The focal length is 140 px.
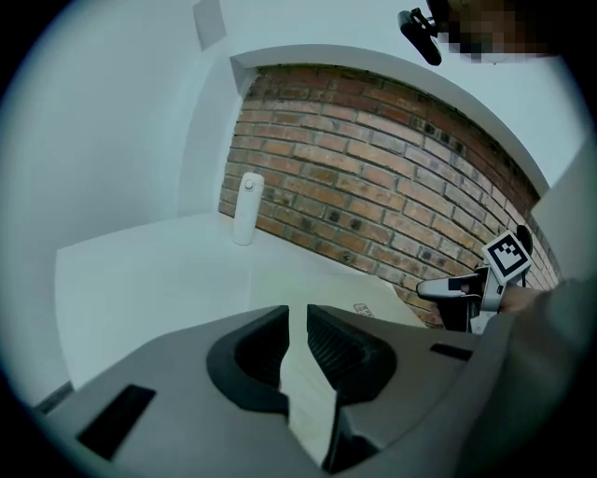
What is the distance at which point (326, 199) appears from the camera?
0.48m

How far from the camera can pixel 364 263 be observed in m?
0.50

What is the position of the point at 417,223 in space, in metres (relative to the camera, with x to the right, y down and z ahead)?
(0.419, -0.049, 0.408)

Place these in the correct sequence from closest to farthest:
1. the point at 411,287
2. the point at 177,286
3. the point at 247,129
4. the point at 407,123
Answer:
the point at 177,286, the point at 407,123, the point at 411,287, the point at 247,129

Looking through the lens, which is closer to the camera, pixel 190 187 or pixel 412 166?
pixel 412 166

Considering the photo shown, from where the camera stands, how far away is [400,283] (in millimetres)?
467

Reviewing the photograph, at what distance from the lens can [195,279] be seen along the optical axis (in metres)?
0.26

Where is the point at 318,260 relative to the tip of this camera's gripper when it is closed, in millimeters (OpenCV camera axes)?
(65, 31, 384)

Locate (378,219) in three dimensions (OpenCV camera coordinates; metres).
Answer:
(0.278, -0.061, 0.448)

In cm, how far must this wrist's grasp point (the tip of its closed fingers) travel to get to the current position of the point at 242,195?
34.8

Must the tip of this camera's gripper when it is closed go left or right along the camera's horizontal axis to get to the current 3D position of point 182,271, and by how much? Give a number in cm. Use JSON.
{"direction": "left", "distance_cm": 26.8}

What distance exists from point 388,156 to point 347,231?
30.2 cm

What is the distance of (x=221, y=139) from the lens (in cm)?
50.6

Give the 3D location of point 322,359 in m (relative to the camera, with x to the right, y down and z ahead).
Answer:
(0.018, 0.092, 0.086)

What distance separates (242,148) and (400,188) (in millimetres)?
640

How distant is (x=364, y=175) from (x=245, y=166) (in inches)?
18.62

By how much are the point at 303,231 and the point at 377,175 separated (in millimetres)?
332

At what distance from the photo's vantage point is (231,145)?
1.785 feet

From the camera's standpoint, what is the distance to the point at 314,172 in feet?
1.56

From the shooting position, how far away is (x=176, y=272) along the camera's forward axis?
25.1cm

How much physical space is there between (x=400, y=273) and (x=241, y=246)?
584 mm

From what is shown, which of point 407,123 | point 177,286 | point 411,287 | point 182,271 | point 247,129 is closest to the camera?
point 177,286

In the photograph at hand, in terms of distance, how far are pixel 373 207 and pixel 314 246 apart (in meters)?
0.26

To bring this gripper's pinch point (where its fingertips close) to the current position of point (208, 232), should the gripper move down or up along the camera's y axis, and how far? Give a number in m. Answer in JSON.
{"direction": "up", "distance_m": 0.069}

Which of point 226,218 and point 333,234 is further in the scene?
point 226,218

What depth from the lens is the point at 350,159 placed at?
430 millimetres

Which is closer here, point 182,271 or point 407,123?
point 182,271
